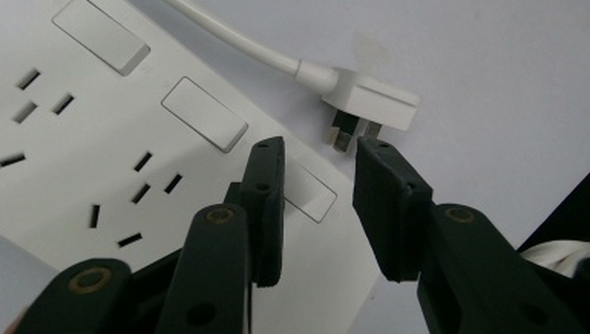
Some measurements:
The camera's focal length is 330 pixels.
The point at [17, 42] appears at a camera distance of 10.8 cm.
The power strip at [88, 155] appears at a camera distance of 11.1 cm.
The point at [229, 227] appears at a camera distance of 6.9 cm.
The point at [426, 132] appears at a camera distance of 17.5 cm.
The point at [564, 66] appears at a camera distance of 20.8 cm.
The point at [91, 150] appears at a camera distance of 11.1 cm.
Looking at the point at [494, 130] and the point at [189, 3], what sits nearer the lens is the point at [189, 3].
